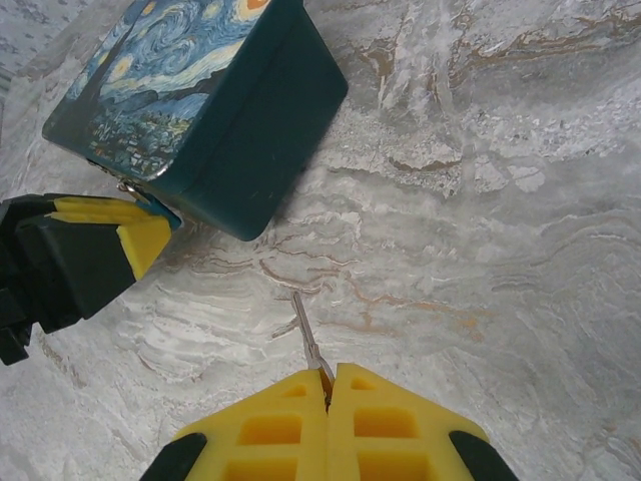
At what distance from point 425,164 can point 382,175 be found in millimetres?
25

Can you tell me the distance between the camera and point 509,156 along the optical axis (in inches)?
7.25

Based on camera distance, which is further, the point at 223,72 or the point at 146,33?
the point at 146,33

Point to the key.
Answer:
[308,336]

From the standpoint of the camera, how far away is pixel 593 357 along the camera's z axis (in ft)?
0.485

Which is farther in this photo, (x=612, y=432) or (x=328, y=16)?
(x=328, y=16)

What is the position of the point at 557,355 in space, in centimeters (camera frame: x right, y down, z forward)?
(9.4, 4.6, 15.4)

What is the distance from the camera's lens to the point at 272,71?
20.1cm

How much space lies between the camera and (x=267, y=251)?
0.835 feet

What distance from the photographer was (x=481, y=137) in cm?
19.4

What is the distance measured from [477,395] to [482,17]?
19.4 cm

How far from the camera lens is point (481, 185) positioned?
188mm

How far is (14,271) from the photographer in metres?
0.196

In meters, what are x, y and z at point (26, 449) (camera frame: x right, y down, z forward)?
(-0.273, 0.193, 0.359)

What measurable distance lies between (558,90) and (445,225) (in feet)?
0.263

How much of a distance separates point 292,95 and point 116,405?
0.268 metres

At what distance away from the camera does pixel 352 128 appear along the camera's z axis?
0.791 feet

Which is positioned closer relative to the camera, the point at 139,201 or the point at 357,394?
the point at 357,394
